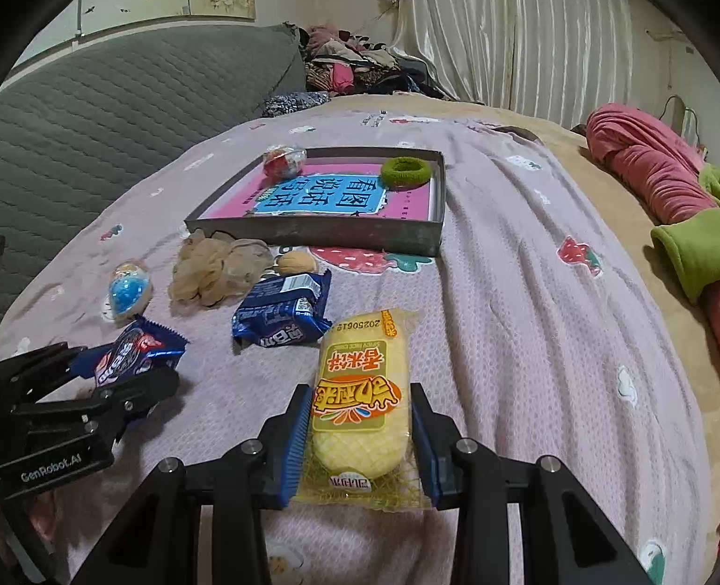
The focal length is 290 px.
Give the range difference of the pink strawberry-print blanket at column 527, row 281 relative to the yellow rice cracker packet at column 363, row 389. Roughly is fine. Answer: 12 centimetres
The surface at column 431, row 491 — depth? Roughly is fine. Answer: 6 centimetres
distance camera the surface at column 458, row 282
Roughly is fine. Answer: 22 centimetres
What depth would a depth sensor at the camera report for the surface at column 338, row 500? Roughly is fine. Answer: 8 centimetres
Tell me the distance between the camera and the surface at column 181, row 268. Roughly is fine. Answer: 22 centimetres
